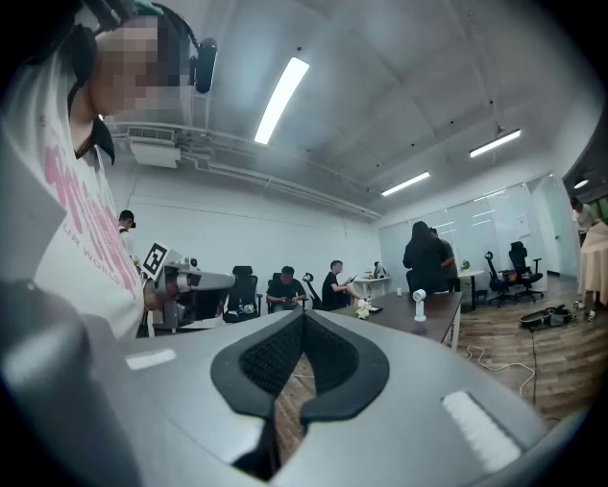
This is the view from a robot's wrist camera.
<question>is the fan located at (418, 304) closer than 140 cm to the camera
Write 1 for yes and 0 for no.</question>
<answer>1</answer>
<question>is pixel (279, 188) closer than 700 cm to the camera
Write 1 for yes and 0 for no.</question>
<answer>1</answer>
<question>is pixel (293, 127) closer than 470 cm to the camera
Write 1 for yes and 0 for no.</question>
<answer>1</answer>
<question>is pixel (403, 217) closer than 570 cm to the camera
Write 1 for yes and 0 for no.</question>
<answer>1</answer>
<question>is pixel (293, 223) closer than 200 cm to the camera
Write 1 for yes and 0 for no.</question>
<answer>0</answer>
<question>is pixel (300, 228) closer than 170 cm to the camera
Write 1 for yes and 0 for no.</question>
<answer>0</answer>
